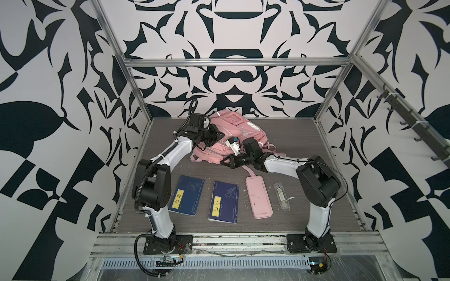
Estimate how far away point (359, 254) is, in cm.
73.5
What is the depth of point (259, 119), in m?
1.276
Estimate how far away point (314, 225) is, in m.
0.629
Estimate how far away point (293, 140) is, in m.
1.130
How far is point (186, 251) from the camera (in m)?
0.734
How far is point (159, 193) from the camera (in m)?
0.489
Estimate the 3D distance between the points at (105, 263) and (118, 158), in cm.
46.4
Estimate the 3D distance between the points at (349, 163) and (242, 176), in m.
0.595
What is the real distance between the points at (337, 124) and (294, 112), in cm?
27.8
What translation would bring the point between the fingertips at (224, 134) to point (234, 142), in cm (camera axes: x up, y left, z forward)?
-3.9, -4.9, -6.1
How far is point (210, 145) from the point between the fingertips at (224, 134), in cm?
10.5
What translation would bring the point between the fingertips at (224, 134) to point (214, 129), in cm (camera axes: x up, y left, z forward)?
2.1, 4.3, -9.7
